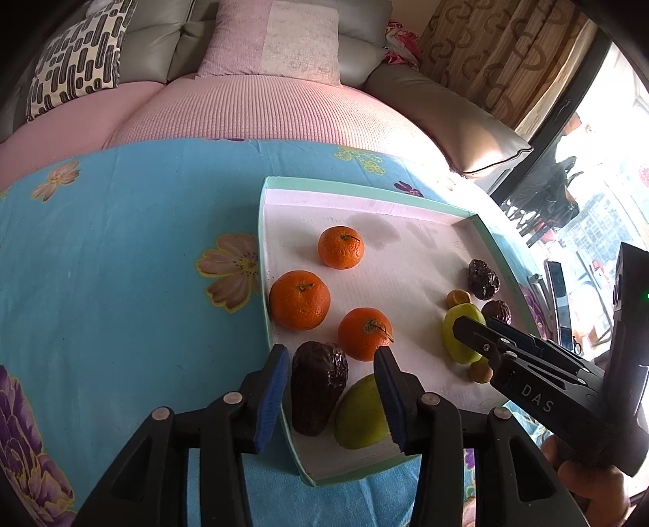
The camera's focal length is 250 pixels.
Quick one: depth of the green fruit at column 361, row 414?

12.2 centimeters.

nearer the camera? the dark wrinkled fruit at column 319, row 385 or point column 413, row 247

The dark wrinkled fruit at column 319, row 385.

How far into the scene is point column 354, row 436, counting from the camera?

12.1 centimeters.

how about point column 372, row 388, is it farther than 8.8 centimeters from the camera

Yes.

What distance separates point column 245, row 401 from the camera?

7.5 centimeters.

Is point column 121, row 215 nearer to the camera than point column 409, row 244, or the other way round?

Point column 121, row 215.

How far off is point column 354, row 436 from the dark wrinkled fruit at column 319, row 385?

3.6 centimeters.

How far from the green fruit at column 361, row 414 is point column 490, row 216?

45.2 centimeters.

